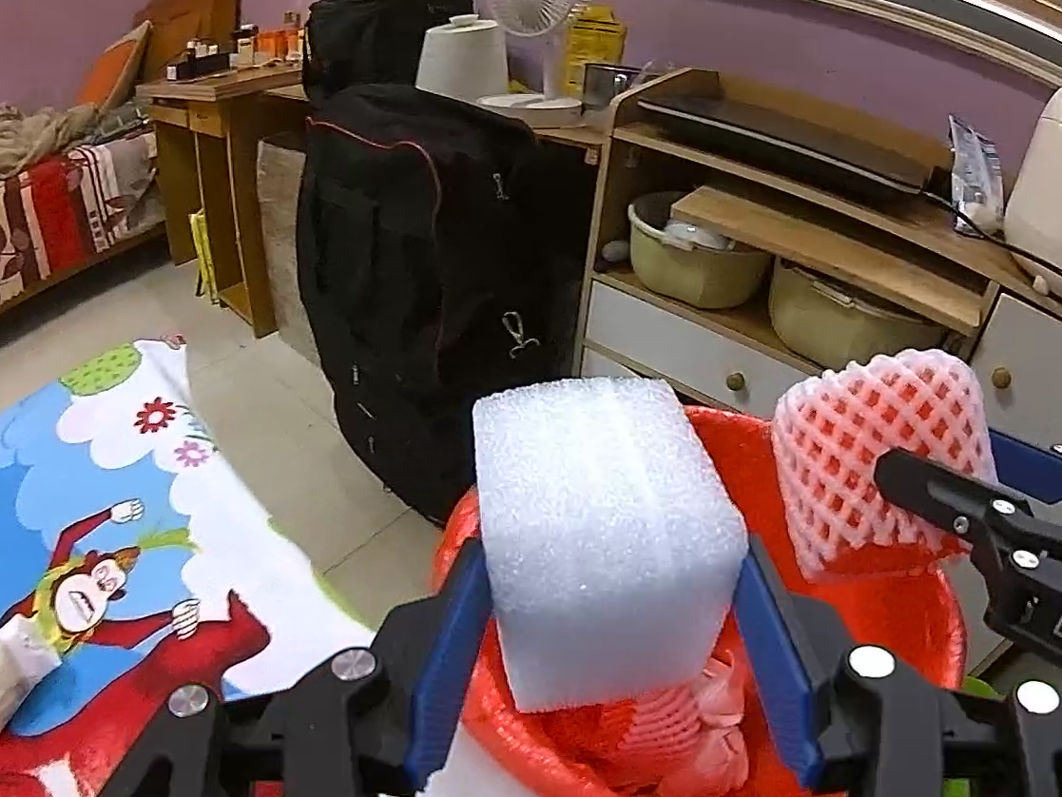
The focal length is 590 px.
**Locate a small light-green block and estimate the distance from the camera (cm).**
no small light-green block in this image

**Planning a pinch grasp on the white foam block at (x=607, y=541): how wide is it (cm)?**
5.1 centimetres

